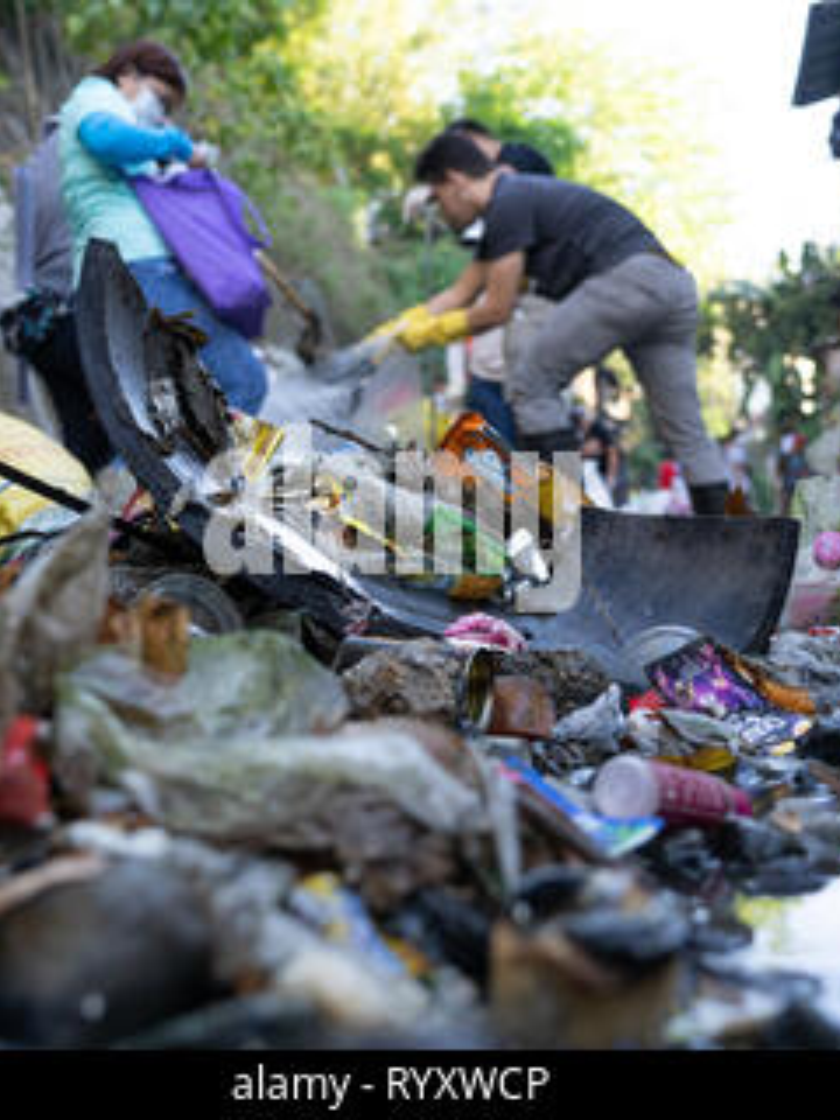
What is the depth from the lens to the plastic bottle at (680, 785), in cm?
164.1
